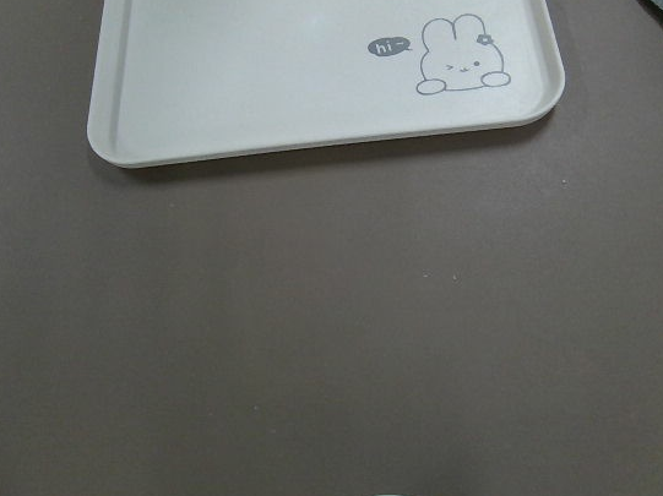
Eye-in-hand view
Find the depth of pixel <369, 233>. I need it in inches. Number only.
13.2
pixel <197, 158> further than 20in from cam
No.
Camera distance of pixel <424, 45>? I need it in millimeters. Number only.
383
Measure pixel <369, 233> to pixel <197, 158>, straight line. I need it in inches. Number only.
4.8
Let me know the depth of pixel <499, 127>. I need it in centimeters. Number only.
34.8
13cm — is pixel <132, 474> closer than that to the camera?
No.
